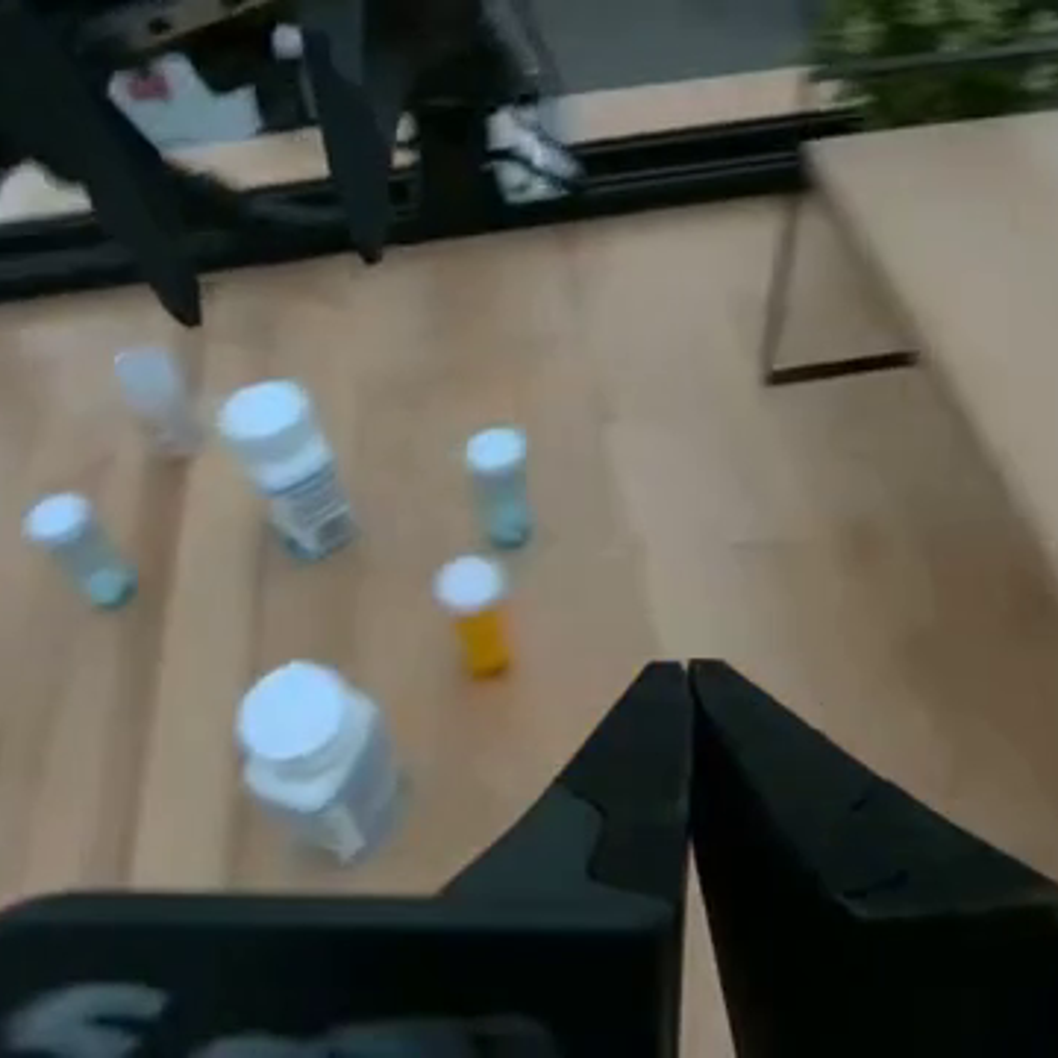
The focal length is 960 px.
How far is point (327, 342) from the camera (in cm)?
60.3
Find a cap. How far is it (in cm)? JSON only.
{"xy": [471, 583], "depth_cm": 40.1}
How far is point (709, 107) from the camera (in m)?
0.74
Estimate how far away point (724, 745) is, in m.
0.08
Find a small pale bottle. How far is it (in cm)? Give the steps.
Position in the image: (60, 524)
Edges: (42, 502), (129, 594)
Apparent size = √((129 - 42)² + (594 - 502)²) = 127 px
Real size ≈ 6.3 cm
Depth = focal length · real size / apparent size = 960 · 6.3 / 127 = 47.6 cm
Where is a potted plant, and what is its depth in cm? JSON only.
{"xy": [1006, 83], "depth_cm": 50.5}
